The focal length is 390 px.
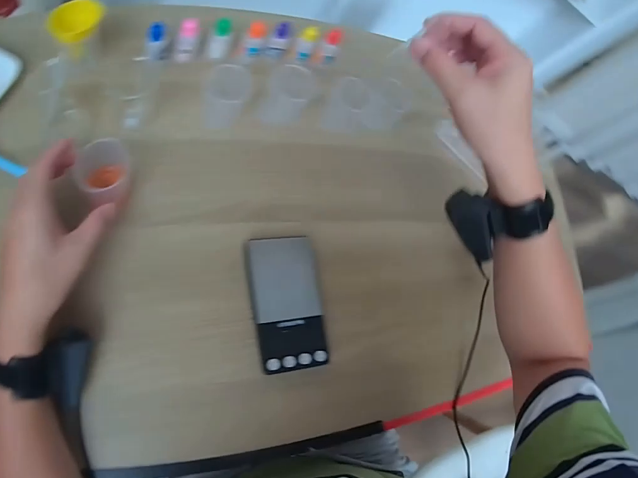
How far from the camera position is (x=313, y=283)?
0.408 metres

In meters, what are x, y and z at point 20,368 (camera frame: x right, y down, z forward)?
(-0.238, 0.095, 0.225)

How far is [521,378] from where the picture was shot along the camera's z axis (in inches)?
14.31

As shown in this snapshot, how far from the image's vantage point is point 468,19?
0.836 feet

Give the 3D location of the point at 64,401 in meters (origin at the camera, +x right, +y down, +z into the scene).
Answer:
(-0.224, 0.133, 0.260)

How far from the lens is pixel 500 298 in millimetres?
357

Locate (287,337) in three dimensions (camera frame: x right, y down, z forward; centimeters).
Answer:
(-3.3, 9.9, 38.3)

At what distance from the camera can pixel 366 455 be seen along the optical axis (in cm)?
45.7

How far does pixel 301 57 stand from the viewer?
482 mm

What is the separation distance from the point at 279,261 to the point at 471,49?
28.2 centimetres

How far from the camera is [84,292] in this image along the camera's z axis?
27.9 centimetres

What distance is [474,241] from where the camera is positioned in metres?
0.327

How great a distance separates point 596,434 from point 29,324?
0.462m

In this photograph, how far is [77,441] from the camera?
0.274 metres
